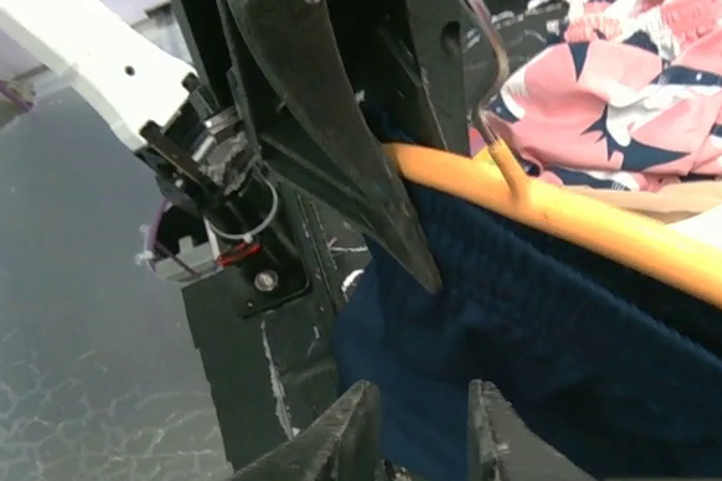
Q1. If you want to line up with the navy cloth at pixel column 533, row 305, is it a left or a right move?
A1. Right, I think.

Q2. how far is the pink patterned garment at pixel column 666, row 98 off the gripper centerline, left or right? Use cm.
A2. It comes to 18.0 centimeters right.

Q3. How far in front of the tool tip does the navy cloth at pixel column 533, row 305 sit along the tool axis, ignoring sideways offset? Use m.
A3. Approx. 0.048 meters.

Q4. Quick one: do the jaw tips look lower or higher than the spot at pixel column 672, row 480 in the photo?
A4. The jaw tips are higher in the photo.

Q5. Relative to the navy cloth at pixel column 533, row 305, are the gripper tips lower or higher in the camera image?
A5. The gripper tips are lower in the camera image.

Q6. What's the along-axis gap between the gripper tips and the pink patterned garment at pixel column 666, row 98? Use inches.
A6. 14.5 inches ahead.

